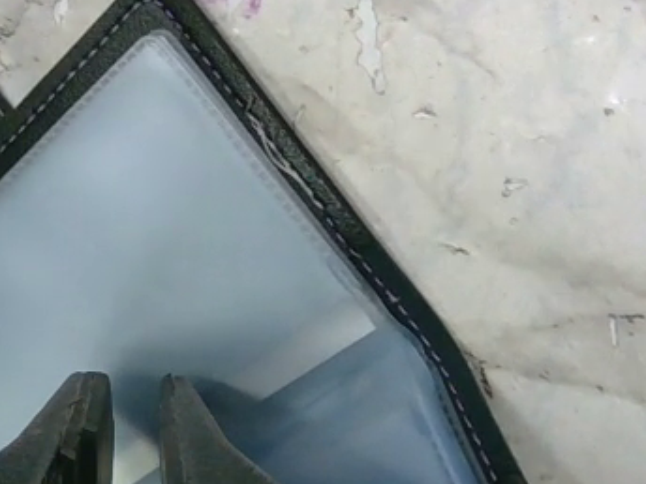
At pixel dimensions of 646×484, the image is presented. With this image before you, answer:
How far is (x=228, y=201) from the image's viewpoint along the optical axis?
0.138m

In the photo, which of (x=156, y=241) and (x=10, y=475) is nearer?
(x=10, y=475)

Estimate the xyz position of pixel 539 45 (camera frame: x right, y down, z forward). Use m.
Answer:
(0.030, -0.028, 0.125)

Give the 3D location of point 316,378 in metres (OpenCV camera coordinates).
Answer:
(-0.002, 0.023, 0.138)

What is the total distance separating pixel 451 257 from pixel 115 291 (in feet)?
0.194

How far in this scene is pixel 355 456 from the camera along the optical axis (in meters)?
0.136

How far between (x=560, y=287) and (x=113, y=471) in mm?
89

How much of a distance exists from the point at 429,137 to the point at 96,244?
6.1 cm

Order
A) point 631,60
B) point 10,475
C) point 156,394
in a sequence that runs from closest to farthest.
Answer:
1. point 10,475
2. point 631,60
3. point 156,394

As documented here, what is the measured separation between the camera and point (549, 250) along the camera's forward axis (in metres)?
0.129

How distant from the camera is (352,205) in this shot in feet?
0.445

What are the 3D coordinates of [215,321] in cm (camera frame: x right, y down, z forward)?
(-1.9, 1.4, 14.1)

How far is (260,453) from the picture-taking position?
14.0 centimetres

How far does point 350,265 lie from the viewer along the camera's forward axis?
0.135m

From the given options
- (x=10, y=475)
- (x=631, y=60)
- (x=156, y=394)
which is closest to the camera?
(x=10, y=475)

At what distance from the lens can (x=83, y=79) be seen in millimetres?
142

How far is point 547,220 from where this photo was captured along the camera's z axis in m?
0.129

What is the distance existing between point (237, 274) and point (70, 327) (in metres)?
0.036

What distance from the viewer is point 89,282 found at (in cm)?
14.7

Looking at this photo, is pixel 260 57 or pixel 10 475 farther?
pixel 260 57

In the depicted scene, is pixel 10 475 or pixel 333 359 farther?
pixel 333 359

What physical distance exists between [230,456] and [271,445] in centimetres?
4.1

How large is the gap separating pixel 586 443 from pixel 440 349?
1.00 inches
